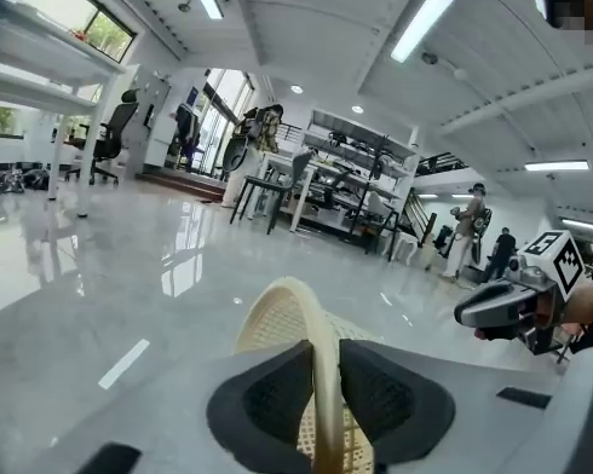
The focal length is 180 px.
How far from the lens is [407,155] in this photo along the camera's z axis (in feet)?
9.189

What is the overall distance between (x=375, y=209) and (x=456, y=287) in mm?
1559

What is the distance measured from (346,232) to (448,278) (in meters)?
1.877

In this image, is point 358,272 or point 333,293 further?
point 358,272

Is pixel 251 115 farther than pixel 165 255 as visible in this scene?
Yes

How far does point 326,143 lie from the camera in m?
2.772

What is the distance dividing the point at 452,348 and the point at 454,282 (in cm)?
248.0

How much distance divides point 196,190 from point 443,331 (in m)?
3.401

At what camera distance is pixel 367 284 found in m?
1.042

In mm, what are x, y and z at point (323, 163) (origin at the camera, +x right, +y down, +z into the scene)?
(405, -1153, 2743)

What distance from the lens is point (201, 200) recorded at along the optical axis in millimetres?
2480

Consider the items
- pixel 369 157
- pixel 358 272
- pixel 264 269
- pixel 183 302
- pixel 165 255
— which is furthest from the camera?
pixel 369 157

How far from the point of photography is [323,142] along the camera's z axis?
2.764 m

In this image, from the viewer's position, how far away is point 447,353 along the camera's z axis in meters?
0.469

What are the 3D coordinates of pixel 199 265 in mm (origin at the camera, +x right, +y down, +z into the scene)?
(-398, 111, 707)

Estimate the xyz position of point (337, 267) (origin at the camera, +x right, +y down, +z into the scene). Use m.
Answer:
(0.277, 0.213, 1.219)

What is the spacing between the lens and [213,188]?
3.045 m

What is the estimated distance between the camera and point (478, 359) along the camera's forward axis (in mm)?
429

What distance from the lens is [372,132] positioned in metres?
2.590

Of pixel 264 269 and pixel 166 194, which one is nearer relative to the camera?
pixel 264 269

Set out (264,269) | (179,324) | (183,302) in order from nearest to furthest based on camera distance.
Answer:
1. (179,324)
2. (183,302)
3. (264,269)

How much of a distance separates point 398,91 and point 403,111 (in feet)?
1.621

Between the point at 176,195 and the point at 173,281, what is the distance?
2.270 meters
